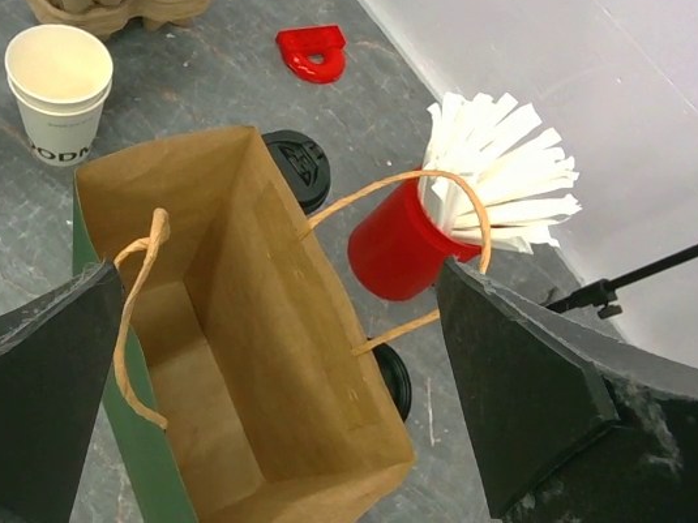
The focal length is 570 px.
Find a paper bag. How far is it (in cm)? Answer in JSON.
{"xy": [281, 448], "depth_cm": 44.5}
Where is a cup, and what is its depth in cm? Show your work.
Pixel: (58, 63)
Endpoints: (19, 108), (111, 75)
Apparent span = √((111 − 19)² + (108 − 75)²) = 98 px
Physical span ≈ 8.3 cm
Depth = focal length × physical span / apparent span = 570 × 8.3 / 98 = 48.3 cm
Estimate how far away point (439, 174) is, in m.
0.451
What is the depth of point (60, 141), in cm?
53.6
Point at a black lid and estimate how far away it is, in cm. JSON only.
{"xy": [300, 158], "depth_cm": 54.2}
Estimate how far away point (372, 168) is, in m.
0.725
